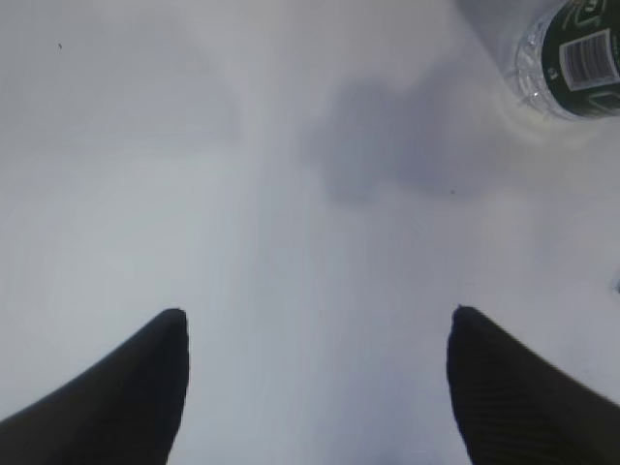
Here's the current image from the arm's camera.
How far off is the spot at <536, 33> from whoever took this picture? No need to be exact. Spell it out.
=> Two hundred thirty-four millimetres.
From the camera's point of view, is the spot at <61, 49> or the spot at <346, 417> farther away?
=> The spot at <346, 417>.
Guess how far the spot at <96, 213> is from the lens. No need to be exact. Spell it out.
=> Two hundred thirty-six millimetres.
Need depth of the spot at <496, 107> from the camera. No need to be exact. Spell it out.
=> Two hundred fifty-three millimetres.
